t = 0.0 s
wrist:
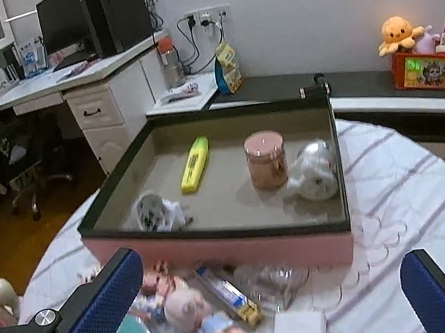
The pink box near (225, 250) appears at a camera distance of 0.262 meters.
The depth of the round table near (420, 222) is 0.281 meters.
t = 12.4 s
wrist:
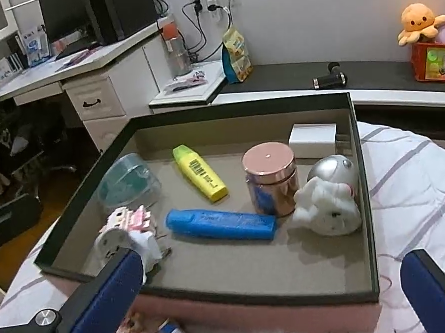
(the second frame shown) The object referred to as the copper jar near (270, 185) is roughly 0.067 meters long.
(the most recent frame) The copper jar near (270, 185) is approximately 0.042 meters in width.
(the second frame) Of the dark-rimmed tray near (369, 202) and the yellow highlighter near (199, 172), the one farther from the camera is the yellow highlighter.
